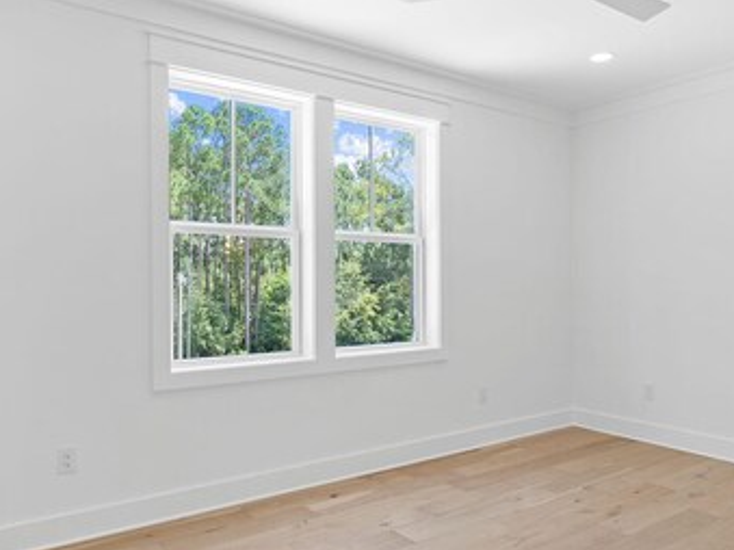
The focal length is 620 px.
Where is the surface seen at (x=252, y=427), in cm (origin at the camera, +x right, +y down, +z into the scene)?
(-62, 84, 341)

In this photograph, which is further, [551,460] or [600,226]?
[600,226]

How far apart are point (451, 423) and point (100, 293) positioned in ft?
7.96

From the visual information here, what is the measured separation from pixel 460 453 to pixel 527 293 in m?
1.34

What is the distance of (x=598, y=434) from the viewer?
4671 mm

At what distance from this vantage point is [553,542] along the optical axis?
9.12ft

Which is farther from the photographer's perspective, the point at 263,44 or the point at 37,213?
the point at 263,44

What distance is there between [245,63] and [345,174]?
3.07 feet

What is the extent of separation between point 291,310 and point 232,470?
96 centimetres

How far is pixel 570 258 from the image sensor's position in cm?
504

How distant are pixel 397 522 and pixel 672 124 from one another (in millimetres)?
3335

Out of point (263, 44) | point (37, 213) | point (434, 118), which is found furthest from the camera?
point (434, 118)

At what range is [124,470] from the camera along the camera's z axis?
3030 millimetres

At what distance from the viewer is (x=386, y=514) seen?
10.4ft

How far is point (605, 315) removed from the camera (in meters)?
4.79

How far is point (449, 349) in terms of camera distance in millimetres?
4270

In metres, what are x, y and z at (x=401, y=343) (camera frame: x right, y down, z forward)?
(0.25, 0.47, 4.24)

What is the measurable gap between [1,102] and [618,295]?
4100 millimetres

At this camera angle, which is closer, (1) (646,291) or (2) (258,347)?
(2) (258,347)

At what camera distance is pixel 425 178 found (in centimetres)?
436

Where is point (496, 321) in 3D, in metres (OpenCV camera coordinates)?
(0.97, 0.35, 4.55)

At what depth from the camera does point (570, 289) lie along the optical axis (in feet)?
16.5

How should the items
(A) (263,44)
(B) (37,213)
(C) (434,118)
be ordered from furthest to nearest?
(C) (434,118) → (A) (263,44) → (B) (37,213)
